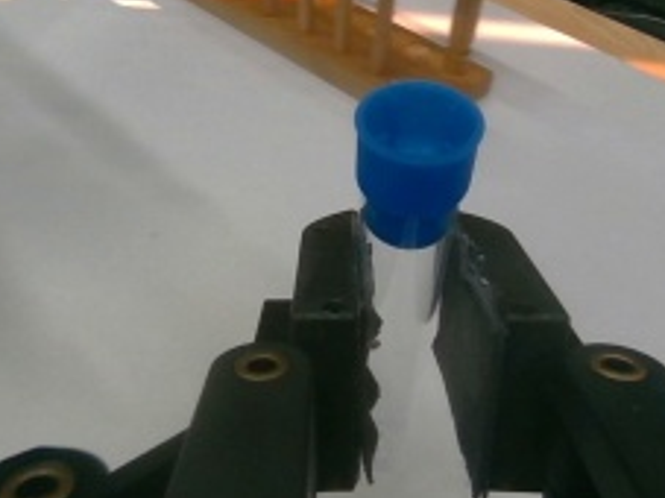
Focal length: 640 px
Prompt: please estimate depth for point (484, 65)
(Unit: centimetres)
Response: 40.8

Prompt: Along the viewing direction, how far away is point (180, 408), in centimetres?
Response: 23.0

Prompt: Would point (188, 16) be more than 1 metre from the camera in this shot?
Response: Nope

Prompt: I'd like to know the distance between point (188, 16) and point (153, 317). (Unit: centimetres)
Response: 24.9

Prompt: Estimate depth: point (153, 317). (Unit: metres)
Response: 0.256

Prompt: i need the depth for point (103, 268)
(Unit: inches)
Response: 10.7

